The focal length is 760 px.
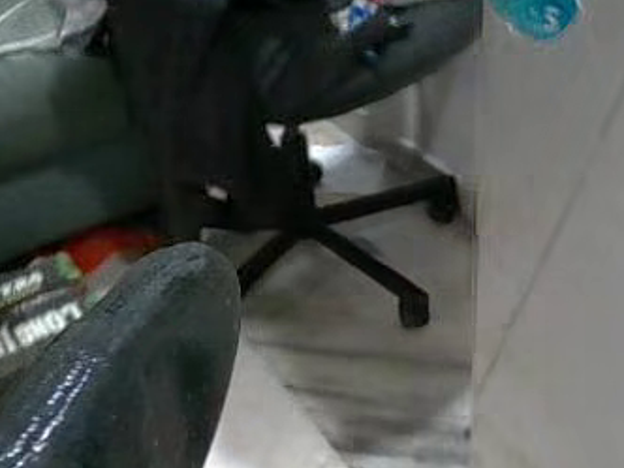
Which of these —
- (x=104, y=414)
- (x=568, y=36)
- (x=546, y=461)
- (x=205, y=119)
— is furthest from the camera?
(x=205, y=119)

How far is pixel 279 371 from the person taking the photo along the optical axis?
3.848 ft

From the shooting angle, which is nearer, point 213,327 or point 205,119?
point 213,327

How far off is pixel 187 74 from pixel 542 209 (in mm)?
579

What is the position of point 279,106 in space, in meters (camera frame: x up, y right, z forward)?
(0.154, -0.038, 0.944)

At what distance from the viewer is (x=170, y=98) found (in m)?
0.939

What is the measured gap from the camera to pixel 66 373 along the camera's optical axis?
0.070 m

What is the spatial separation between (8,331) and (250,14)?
1.761ft

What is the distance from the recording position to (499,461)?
0.603 meters

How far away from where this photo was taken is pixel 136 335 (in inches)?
3.03

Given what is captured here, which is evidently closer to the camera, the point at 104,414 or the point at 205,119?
the point at 104,414

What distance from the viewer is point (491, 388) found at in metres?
0.578

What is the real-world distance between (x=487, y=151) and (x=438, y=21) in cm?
65.7

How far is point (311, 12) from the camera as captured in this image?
94.0cm

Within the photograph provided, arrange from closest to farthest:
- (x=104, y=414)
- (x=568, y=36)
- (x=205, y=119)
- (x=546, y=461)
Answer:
(x=104, y=414)
(x=568, y=36)
(x=546, y=461)
(x=205, y=119)

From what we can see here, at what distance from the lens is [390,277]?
1194 millimetres

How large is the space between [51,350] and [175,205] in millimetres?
932

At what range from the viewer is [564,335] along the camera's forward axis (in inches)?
18.62

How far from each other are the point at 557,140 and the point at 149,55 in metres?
0.625

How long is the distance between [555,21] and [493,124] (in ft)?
0.283

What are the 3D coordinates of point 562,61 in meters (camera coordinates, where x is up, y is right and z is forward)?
(0.092, 0.133, 0.394)

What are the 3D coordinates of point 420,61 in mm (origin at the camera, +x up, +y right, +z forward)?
(236, 148, 1041)

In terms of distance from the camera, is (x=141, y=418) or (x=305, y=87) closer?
(x=141, y=418)
